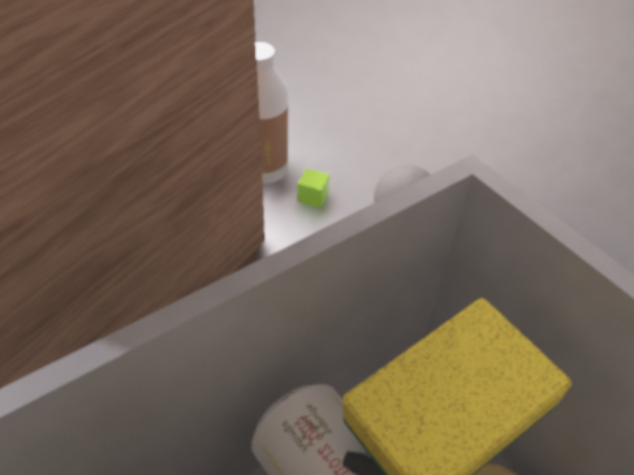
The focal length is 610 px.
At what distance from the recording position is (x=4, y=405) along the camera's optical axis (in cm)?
25.5

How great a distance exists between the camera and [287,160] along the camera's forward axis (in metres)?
0.684

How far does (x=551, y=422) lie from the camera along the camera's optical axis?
40.2 centimetres

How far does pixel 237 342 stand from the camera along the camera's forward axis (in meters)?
0.328

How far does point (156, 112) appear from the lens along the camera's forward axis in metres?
0.406

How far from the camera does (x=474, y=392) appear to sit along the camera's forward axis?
30.3 cm

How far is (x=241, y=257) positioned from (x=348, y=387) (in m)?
0.190

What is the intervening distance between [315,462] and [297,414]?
31mm

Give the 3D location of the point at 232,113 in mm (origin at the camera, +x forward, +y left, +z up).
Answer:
(479, 66, 96)

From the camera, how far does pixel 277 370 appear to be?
1.236 ft

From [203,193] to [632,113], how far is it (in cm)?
59.3

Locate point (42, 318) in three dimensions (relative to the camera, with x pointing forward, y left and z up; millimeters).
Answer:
(397, 181, -53)

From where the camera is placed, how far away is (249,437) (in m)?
0.415

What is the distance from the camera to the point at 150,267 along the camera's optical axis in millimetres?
475

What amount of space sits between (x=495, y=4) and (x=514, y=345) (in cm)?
81.1

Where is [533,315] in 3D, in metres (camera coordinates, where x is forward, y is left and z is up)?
(0.374, -0.133, -0.048)
